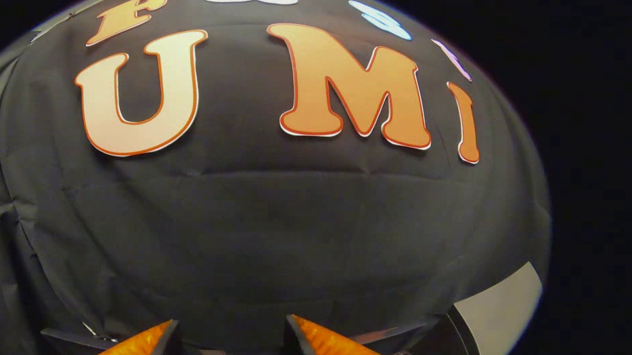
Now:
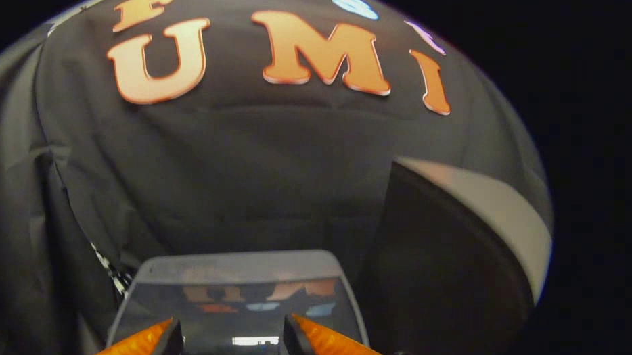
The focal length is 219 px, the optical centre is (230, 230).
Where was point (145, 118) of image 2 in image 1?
[121, 177]
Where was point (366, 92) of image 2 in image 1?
[406, 149]
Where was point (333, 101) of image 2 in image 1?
[365, 163]
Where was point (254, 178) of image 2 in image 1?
[256, 261]
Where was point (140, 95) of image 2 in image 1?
[112, 143]
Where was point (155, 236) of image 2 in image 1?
[143, 304]
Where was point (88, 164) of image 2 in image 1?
[60, 225]
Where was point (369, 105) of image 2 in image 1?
[406, 165]
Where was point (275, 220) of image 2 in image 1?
[277, 303]
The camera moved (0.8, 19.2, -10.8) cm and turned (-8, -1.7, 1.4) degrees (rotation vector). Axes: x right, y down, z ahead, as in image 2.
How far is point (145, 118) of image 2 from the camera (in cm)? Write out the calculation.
Match in image 1: (121, 177)
Lens distortion: too large to triangulate
Depth by eye: about 54.2 cm
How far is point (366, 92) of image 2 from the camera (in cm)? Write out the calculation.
Match in image 1: (406, 149)
Lens distortion: too large to triangulate
Depth by eye: about 40.4 cm
